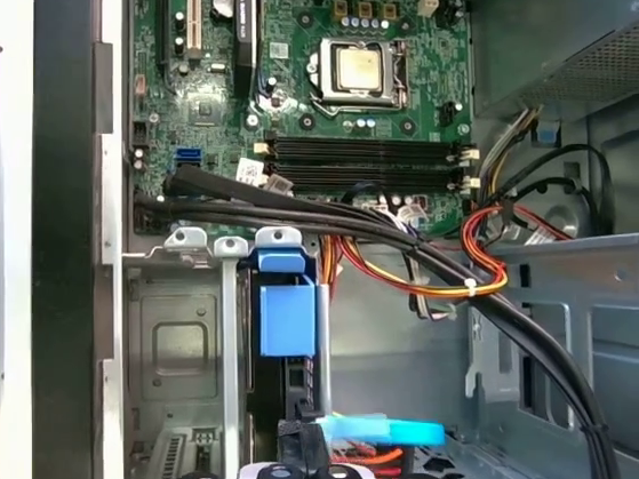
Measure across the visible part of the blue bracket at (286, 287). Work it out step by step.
True size ≈ 4.0 cm
Endpoints: (285, 249), (288, 356)
Size in pixels = √((288 − 285)² + (356 − 249)²) = 107 px
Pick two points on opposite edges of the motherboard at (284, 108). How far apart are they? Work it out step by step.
True size ≈ 24.6 cm
Endpoints: (132, 108), (470, 108)
Size in pixels = 470 − 132 = 338 px
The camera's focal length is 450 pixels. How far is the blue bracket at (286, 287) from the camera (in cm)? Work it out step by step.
Depth = focal length × true size / size in pixels = 450 × 4.0 / 107 = 16.8 cm
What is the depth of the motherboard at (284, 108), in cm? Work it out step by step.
Depth = focal length × true size / size in pixels = 450 × 24.6 / 338 = 32.8 cm
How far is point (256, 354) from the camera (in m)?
0.17
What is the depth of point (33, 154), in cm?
14.3
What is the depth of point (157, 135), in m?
0.30
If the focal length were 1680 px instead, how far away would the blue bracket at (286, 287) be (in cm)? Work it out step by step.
Depth = focal length × true size / size in pixels = 1680 × 4.0 / 107 = 62.8 cm
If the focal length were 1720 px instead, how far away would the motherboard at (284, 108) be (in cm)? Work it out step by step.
Depth = focal length × true size / size in pixels = 1720 × 24.6 / 338 = 125.2 cm
